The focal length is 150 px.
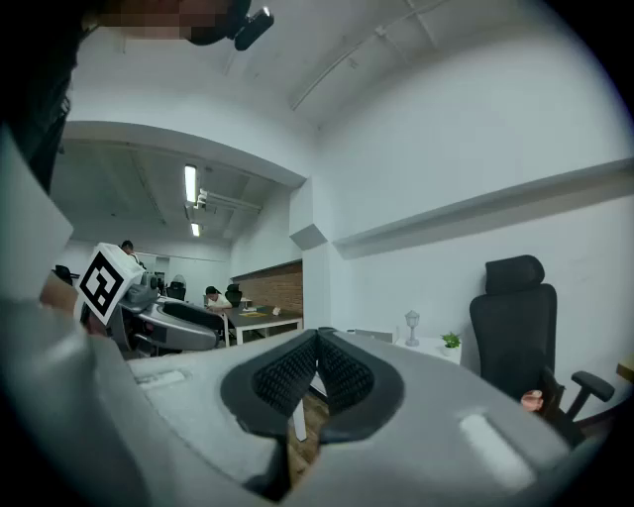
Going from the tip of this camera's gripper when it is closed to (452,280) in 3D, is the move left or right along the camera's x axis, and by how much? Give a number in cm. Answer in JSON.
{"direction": "right", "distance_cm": 79.3}

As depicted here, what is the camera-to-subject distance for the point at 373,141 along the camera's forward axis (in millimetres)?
1019

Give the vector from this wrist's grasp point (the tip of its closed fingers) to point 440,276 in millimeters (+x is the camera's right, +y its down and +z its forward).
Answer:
(747, 76, 652)

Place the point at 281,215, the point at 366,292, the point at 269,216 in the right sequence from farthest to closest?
1. the point at 269,216
2. the point at 281,215
3. the point at 366,292

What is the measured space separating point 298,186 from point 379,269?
1.167 m

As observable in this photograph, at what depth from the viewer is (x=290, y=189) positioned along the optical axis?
7.185 feet

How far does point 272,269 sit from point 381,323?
2.107m

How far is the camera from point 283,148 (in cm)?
126.8

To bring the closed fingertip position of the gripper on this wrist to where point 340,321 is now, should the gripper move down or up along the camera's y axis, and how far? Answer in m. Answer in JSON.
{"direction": "down", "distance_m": 0.508}

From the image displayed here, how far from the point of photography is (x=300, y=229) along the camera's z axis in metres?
1.376

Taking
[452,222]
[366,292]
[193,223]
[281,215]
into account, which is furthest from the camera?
[193,223]

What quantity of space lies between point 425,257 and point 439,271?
0.407 ft

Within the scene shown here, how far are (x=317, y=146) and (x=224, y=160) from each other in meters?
1.110

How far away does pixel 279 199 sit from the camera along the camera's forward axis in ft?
8.076

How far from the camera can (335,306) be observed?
3.938 feet

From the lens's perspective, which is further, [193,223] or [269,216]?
[193,223]

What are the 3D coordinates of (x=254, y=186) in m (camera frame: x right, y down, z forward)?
(-1.408, -1.500, 2.930)

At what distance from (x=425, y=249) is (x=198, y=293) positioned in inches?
255.60

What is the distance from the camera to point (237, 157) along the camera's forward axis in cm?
105.9

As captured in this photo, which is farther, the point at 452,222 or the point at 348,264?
the point at 348,264

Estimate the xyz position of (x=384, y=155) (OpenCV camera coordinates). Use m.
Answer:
(0.492, -0.745, 0.941)

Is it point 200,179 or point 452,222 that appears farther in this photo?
point 200,179

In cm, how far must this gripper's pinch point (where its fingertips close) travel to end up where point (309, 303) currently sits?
137.4

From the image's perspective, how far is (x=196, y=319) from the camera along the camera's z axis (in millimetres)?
194

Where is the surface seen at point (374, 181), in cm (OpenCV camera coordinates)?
(41.6, -54.8, 100.3)

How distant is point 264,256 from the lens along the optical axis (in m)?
2.642

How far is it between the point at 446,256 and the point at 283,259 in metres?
1.833
